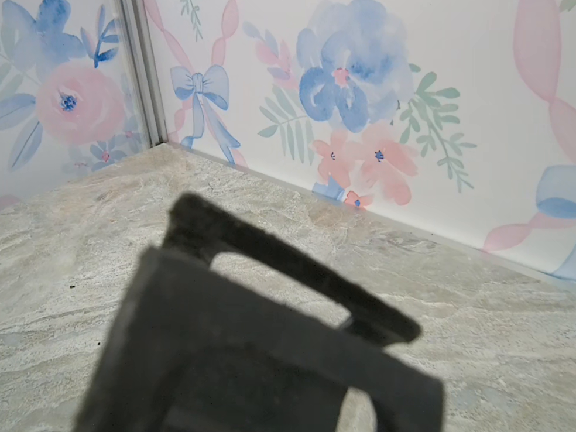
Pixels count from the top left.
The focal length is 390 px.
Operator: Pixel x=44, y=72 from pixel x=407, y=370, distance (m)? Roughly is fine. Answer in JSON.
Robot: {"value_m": 0.70}
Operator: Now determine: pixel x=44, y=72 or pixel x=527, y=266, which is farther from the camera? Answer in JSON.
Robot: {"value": "pixel x=44, y=72"}
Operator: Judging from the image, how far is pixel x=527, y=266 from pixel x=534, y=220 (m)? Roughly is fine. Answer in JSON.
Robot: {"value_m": 0.05}
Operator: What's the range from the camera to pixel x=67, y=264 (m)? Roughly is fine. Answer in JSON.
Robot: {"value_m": 0.42}
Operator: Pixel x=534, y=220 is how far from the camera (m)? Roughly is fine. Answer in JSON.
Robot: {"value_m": 0.42}
